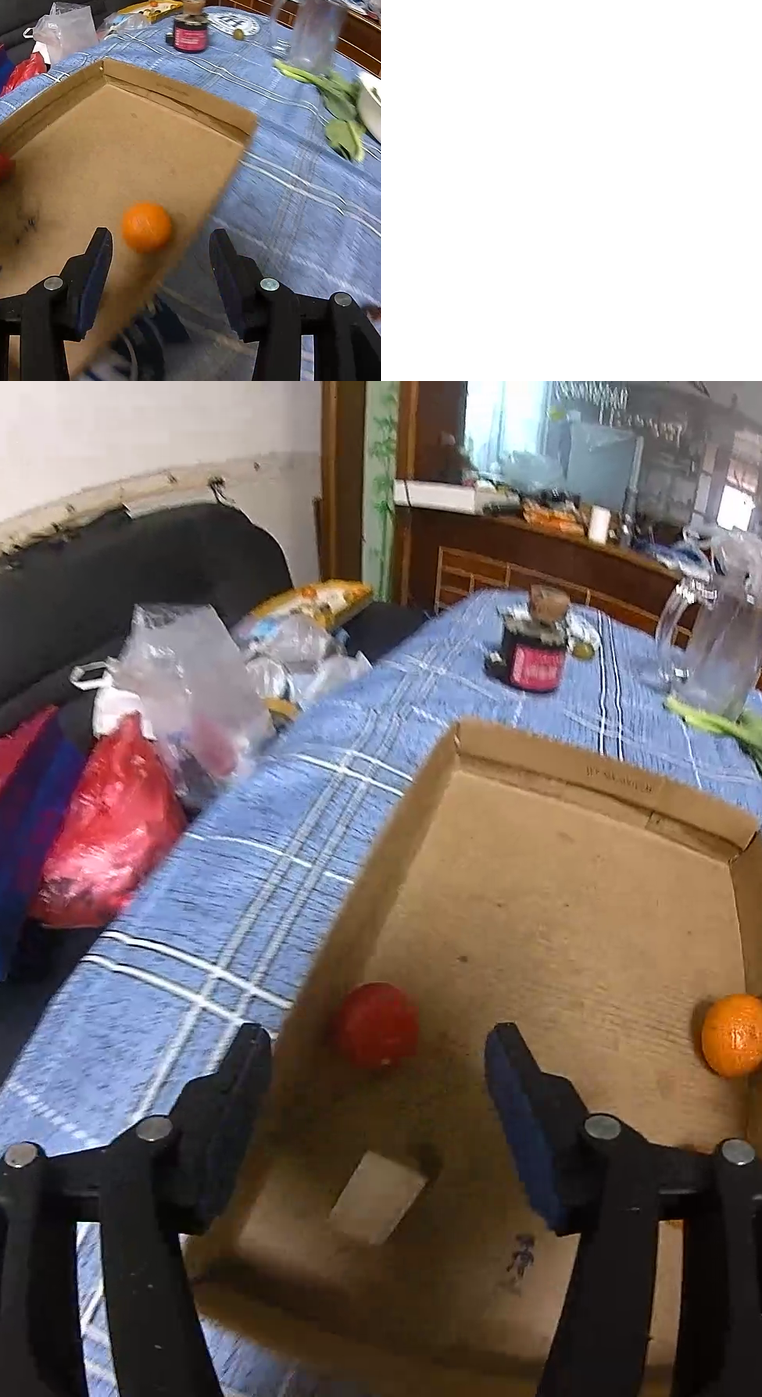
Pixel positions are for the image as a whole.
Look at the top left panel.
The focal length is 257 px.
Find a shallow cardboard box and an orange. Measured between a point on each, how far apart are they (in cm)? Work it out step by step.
Shallow cardboard box: at (175, 92), depth ≈ 26.7 cm
Orange: at (147, 226), depth ≈ 16.8 cm
Offset across the image ≈ 12.3 cm
Depth offset = 26.7 − 16.8 = 9.9 cm
Total distance = √(offset across the image² + depth offset²) = √(12.3² + 9.9²) = 15.8 cm
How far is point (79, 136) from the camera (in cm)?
26.0
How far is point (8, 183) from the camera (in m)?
0.219
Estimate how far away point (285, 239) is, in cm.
19.2
